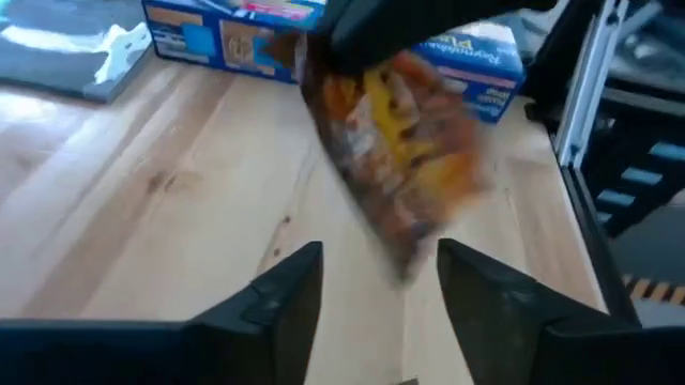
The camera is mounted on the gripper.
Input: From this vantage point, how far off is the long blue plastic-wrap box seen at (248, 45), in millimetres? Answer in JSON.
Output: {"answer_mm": 315}
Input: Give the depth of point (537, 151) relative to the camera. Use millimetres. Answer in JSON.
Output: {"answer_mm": 333}
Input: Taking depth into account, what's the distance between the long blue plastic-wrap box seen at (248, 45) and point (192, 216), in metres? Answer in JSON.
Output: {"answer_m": 0.17}
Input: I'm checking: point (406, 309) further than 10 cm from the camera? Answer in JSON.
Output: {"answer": true}
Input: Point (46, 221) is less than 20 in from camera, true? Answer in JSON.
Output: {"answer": true}
